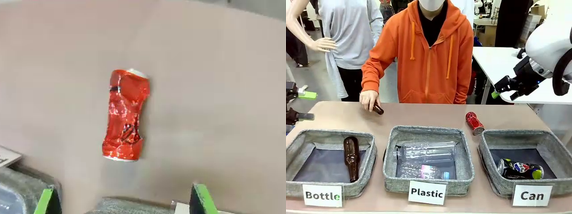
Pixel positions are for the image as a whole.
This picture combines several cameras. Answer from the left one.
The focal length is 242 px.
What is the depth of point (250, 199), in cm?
30.2
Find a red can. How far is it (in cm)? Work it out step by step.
Location: (126, 115)
Edge pixels: (121, 160), (132, 69)
Span in the image = sqrt((132 - 121)^2 + (160 - 69)^2) = 92 px
Real span ≈ 12.4 cm
Depth = focal length * real span / span in the image = 242 * 12.4 / 92 = 32.6 cm
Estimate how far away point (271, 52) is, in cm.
30.2
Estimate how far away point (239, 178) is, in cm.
30.9
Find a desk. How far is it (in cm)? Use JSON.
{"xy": [251, 98], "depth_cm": 30.9}
